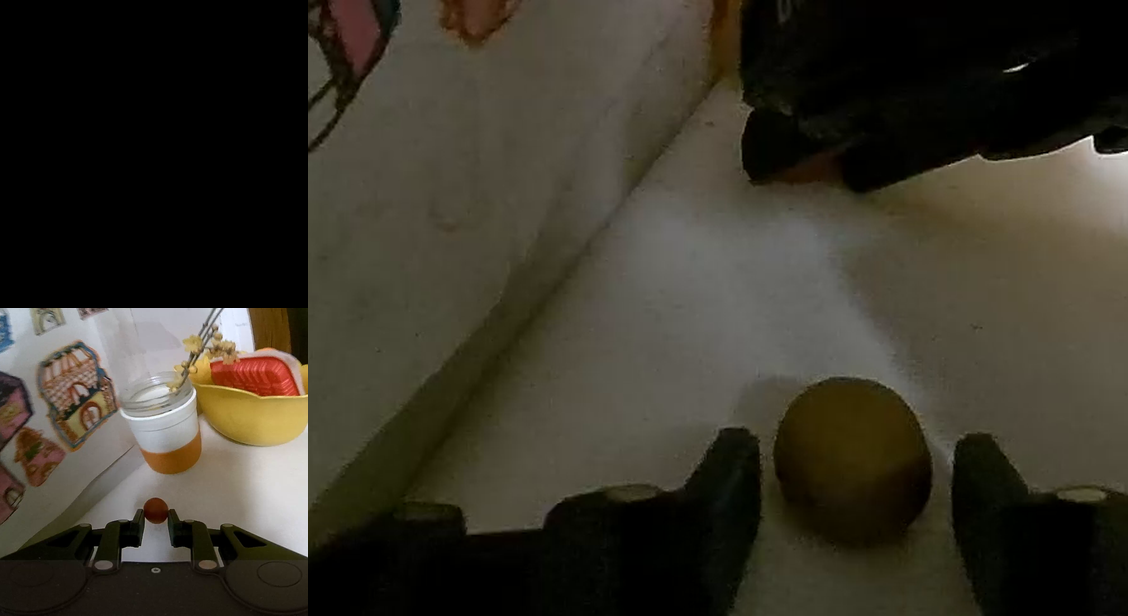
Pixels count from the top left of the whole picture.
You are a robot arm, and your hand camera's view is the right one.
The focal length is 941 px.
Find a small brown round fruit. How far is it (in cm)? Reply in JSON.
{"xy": [853, 478], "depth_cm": 15.4}
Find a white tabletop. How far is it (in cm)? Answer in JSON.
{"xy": [1050, 313], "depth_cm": 22.2}
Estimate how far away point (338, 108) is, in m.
0.10
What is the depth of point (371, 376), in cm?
12.0
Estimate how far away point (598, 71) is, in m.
0.18
